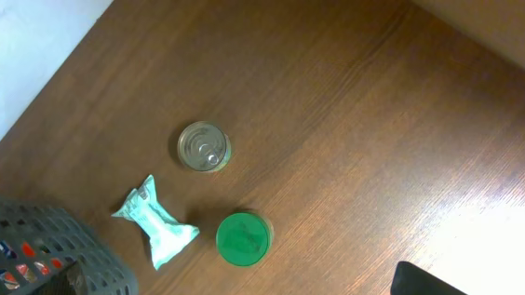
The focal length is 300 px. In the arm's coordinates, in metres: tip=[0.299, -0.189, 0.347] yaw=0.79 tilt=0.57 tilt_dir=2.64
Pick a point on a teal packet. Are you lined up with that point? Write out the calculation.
Teal packet: at (171, 234)
Spot straight below the gripper: (282, 218)
Error right in the image ≈ -0.156 m
Error up in the image ≈ -0.024 m
Image right, in the arm's axes = (cos(yaw), sin(yaw)) = (cos(0.79), sin(0.79)) = (0.704, 0.710)
Image up, in the arm's axes = (-sin(yaw), cos(yaw)) = (-0.710, 0.704)
Move = error right · image right + error up · image up = -0.156 · (0.704, 0.710) + (-0.024) · (-0.710, 0.704) = (-0.093, -0.128) m
Target = tip + move = (0.299, -0.189) + (-0.093, -0.128) = (0.206, -0.317) m
Length of the move = √((-0.093)² + (-0.128)²) = 0.158 m
Lined up (within 0.02 m)? 0.158 ≥ 0.02, so no
